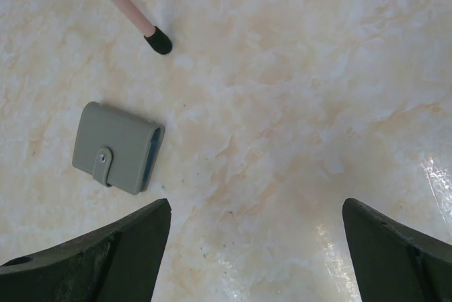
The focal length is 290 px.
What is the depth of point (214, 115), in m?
0.29
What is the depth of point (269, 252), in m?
0.26
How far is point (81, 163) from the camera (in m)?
0.33
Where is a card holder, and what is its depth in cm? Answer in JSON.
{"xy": [118, 138], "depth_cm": 30.9}
